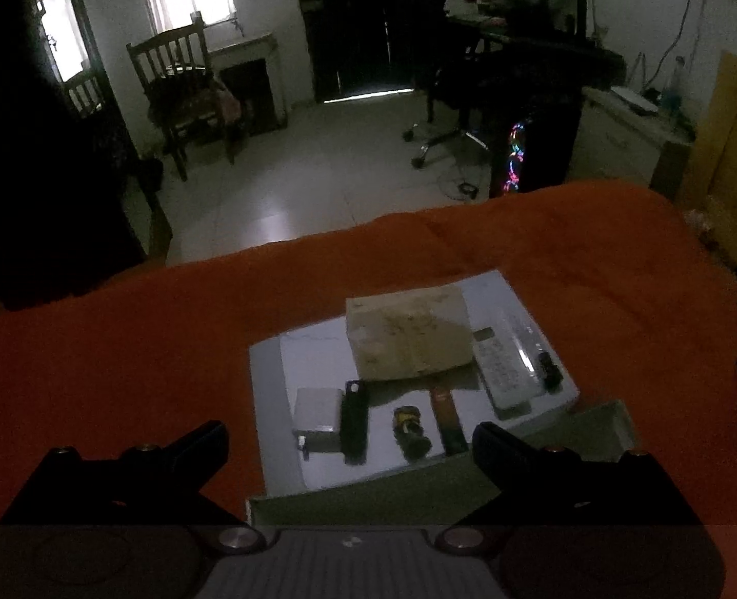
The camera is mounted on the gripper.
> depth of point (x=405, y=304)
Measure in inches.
17.2 in
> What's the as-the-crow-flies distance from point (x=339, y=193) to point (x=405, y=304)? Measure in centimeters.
134.1 cm
